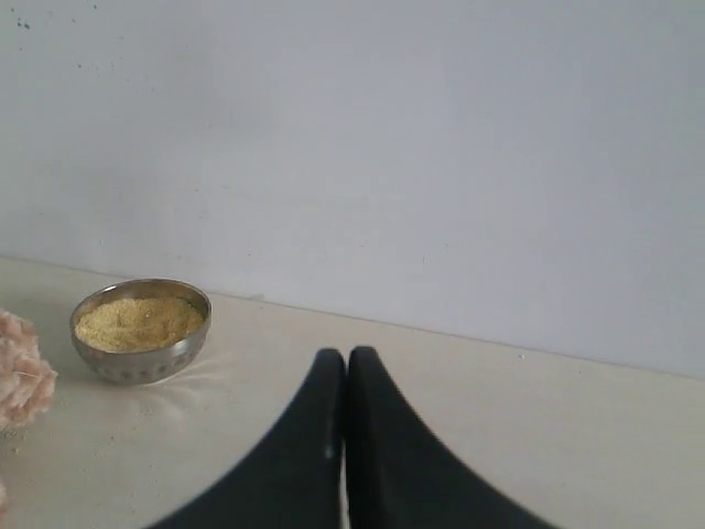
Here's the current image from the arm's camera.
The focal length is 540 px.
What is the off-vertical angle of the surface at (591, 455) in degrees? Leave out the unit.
90

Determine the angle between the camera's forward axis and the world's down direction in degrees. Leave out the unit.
62

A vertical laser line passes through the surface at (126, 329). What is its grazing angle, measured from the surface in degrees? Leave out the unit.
76

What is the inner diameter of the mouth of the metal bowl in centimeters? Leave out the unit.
13

